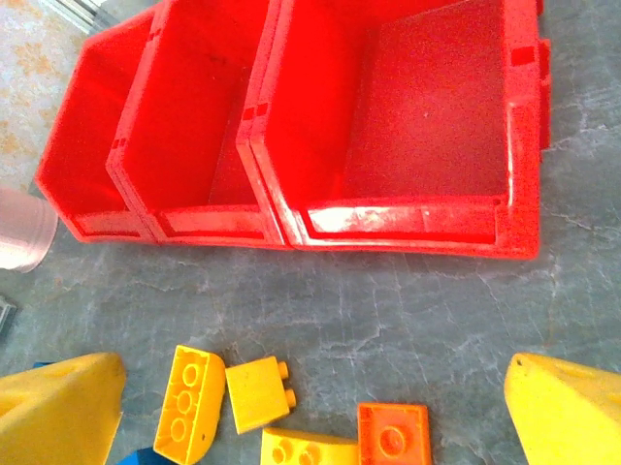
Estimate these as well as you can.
Using pixel coordinates with the origin at the top-left corner, does the small block seen at column 393, row 430 have a larger x value than the yellow brick seen at column 262, row 401?
Options: yes | no
-> yes
If a tape measure were stretched from the small block seen at column 393, row 430 to the yellow brick seen at column 262, row 401, which way would it unroll in the image, right or left?
Options: right | left
-> left
